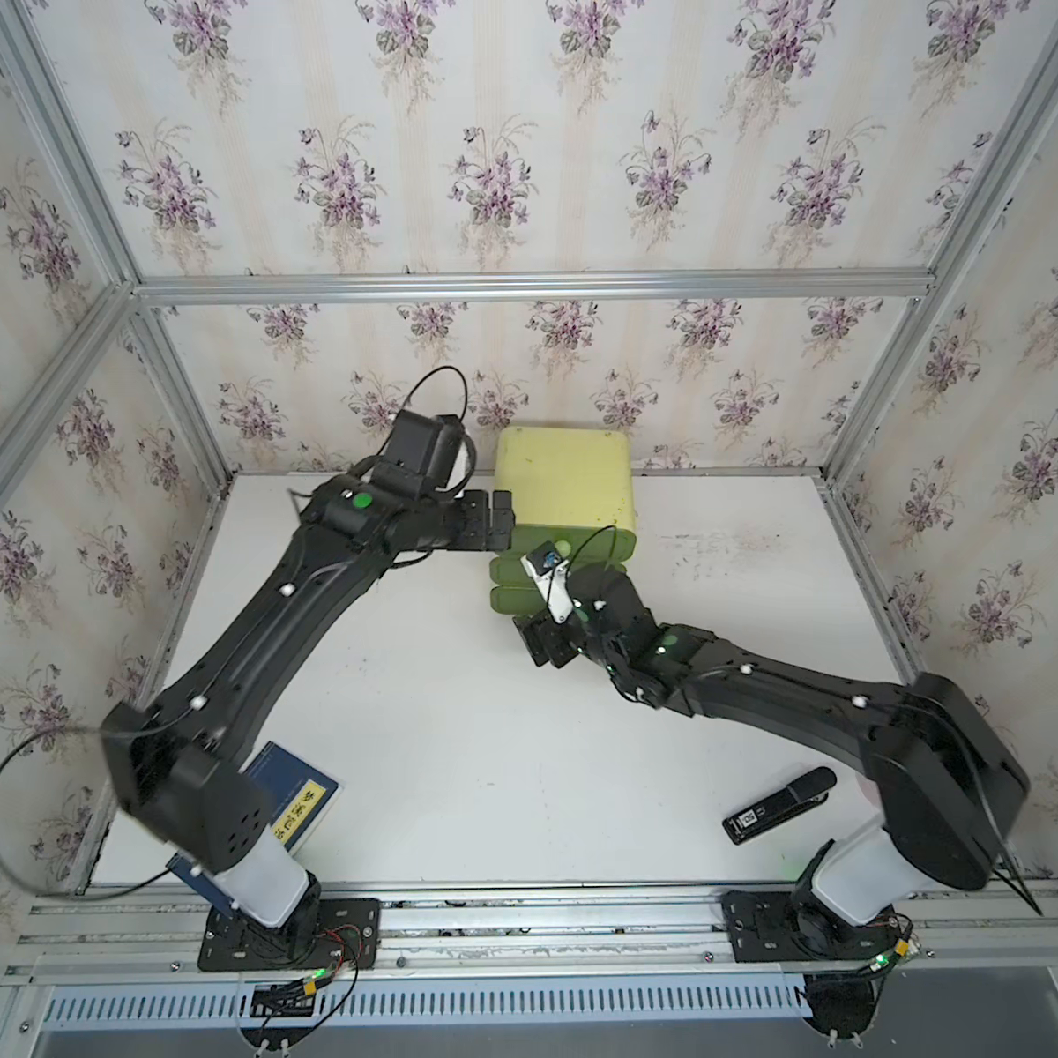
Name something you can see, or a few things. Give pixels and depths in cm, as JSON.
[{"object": "black stapler", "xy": [804, 793], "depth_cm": 80.6}]
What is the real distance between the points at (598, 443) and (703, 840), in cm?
55.6
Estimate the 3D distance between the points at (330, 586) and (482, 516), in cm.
22.6
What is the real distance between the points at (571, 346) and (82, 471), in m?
0.755
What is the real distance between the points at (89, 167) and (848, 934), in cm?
124.9
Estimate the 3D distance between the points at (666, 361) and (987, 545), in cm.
54.8
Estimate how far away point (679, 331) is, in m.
1.061
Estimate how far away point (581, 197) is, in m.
0.899
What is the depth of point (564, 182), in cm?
88.7
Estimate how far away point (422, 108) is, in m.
0.817
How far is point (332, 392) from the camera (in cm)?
111.5
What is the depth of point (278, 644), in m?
0.464
